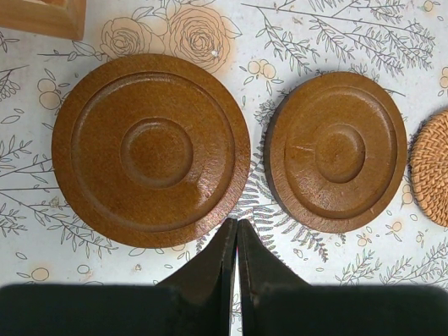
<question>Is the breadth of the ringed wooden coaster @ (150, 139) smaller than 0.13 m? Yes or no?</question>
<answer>yes</answer>
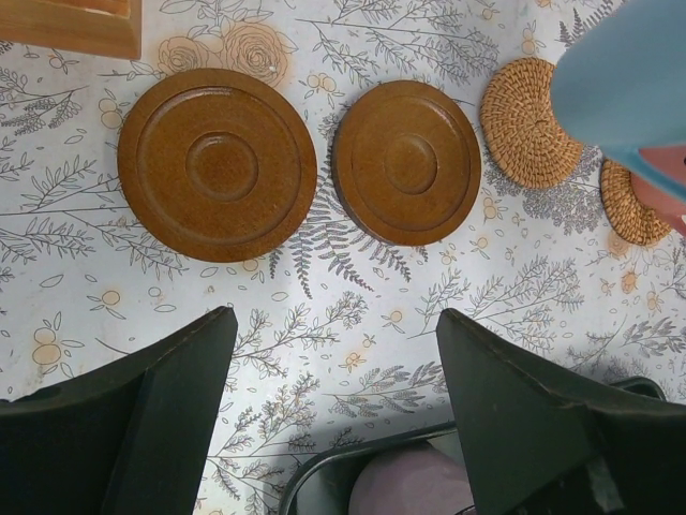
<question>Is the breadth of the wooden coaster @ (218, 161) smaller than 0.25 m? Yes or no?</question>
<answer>yes</answer>
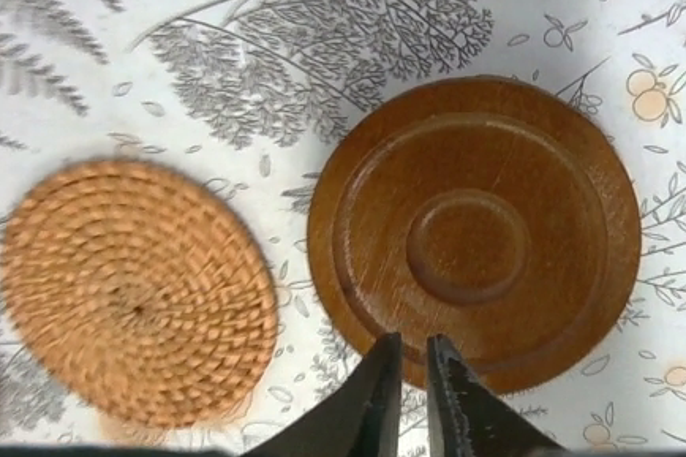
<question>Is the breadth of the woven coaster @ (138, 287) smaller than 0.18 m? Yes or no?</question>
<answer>yes</answer>
